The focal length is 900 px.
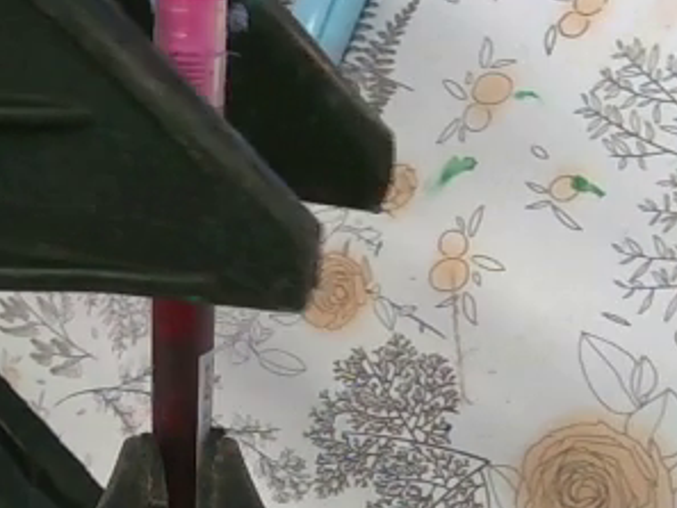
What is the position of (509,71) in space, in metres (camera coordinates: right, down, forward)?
(0.052, -0.056, 0.298)

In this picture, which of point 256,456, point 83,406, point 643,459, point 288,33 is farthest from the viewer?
point 83,406

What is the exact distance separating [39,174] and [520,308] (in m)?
0.185

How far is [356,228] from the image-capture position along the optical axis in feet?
1.023

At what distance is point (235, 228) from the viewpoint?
4.57 inches

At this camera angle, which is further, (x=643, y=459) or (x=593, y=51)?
(x=593, y=51)

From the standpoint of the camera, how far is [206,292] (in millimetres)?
120

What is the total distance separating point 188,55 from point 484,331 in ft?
0.596

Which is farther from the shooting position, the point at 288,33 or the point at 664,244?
the point at 664,244

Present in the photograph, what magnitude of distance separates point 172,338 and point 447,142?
19.0 centimetres

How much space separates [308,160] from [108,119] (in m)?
0.044

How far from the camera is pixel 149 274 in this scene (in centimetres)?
12.0

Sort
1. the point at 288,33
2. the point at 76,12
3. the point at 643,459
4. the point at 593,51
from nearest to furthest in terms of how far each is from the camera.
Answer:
the point at 76,12 → the point at 288,33 → the point at 643,459 → the point at 593,51

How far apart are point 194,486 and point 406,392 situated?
0.558 ft

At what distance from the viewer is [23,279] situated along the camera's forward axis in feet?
0.392

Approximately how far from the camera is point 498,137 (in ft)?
0.965

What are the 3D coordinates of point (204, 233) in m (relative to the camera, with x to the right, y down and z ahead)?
(-0.018, -0.003, 0.117)

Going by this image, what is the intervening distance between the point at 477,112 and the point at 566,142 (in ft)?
0.103

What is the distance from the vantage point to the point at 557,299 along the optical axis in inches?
10.64

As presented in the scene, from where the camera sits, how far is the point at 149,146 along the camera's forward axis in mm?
113

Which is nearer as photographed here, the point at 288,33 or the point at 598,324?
the point at 288,33

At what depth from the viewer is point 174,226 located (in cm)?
11.7

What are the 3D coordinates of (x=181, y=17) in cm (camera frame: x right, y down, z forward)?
(-2.0, -3.0, 11.4)
